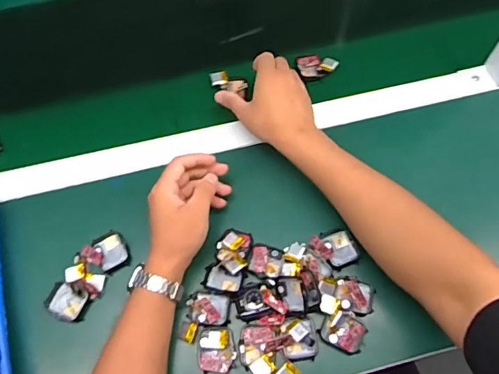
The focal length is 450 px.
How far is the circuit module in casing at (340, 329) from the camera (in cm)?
48.7
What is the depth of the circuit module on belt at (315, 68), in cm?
64.5
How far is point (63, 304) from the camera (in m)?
0.504
